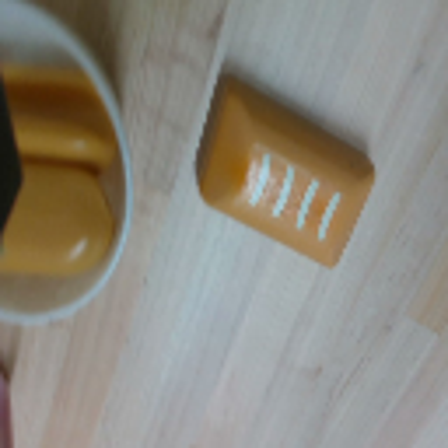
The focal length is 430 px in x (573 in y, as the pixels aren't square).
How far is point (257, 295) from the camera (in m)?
0.284
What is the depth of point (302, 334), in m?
0.297
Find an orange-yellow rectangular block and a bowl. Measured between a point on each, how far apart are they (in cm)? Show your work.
Orange-yellow rectangular block: pixel (264, 166), depth ≈ 22.5 cm
Bowl: pixel (29, 36), depth ≈ 21.5 cm
Difference in the image plane ≈ 12.5 cm
Depth difference = 22.5 − 21.5 = 1.0 cm
Straight-line distance = √(difference in the image plane² + depth difference²) = √(12.5² + 1.0²) = 12.5 cm
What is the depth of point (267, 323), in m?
0.293
